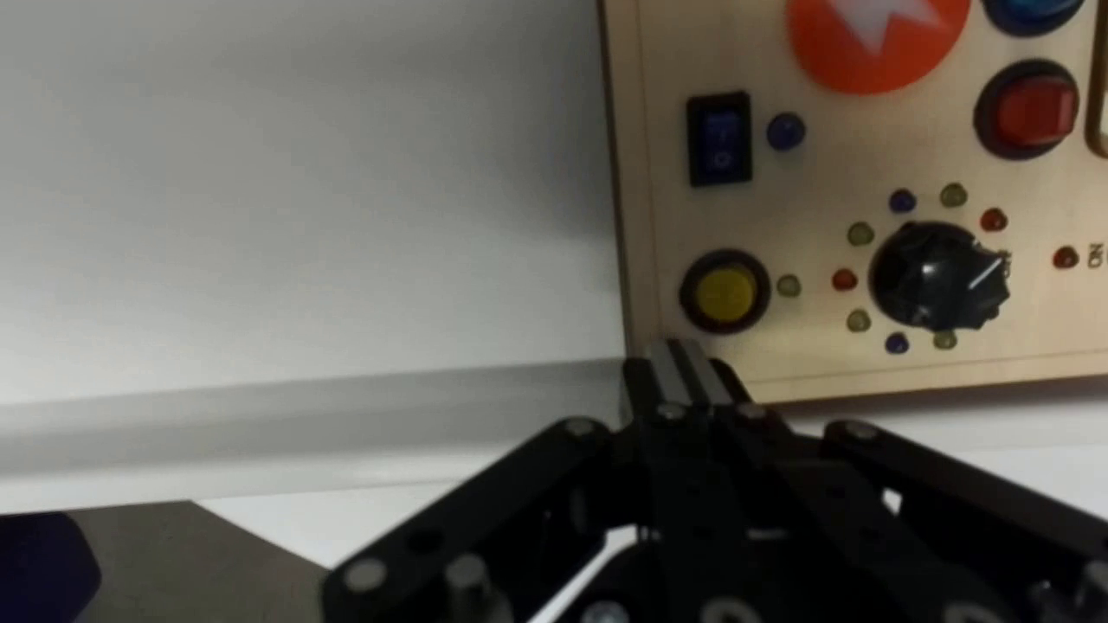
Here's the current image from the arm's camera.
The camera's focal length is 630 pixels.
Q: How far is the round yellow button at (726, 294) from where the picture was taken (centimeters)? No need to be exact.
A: The camera is 16 cm from the round yellow button at (726, 294).
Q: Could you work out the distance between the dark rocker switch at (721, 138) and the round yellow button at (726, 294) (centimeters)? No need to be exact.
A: Just about 4 cm.
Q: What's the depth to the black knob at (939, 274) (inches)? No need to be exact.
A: It's about 6 in away.
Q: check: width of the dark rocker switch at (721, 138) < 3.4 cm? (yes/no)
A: yes
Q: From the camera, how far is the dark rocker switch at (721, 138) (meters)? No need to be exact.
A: 0.15 m from the camera.
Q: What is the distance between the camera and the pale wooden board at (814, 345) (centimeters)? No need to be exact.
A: Somewhere near 17 cm.
